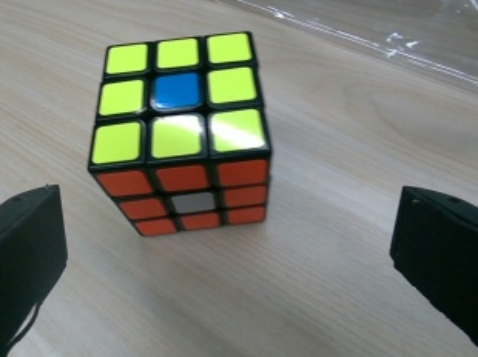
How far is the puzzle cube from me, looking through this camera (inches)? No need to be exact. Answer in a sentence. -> The depth is 4 in.
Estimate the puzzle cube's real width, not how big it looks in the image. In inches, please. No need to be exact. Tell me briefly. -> Somewhere near 2 in.
